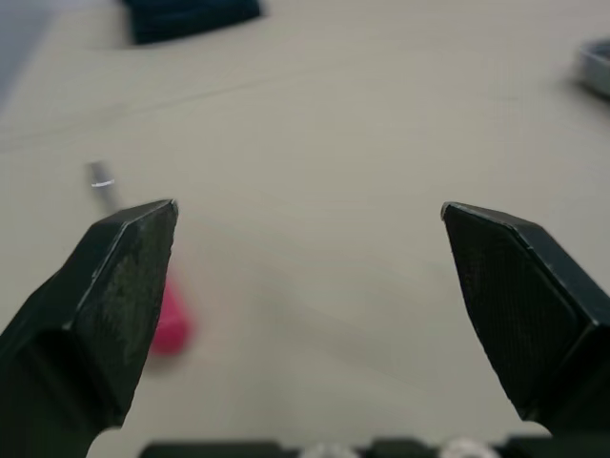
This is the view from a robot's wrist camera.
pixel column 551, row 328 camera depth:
6.1 cm
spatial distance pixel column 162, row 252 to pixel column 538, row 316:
7.8 cm
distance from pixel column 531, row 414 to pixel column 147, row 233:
8.2 cm
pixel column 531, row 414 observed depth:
6.7 cm
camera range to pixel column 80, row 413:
6.0 cm
